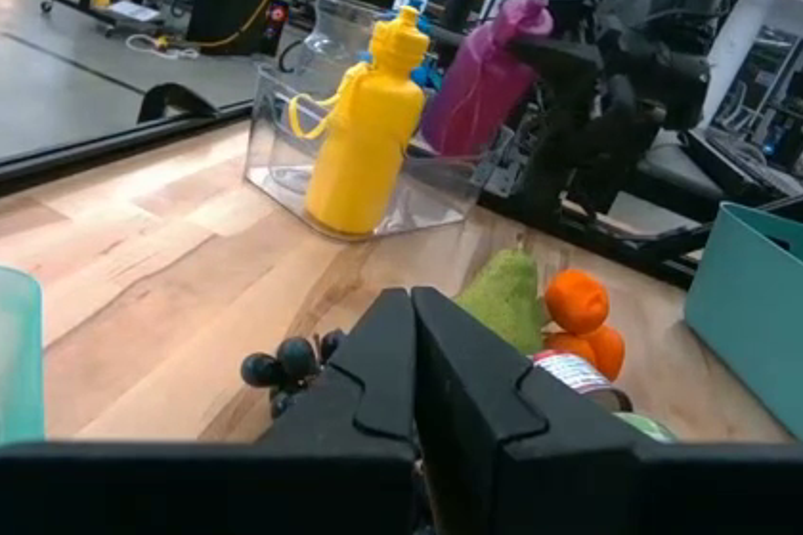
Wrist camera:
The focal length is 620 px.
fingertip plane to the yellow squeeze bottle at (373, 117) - 15.3 inches.
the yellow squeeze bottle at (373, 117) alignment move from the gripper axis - Right by 0.1 inches / down by 1.9 inches.
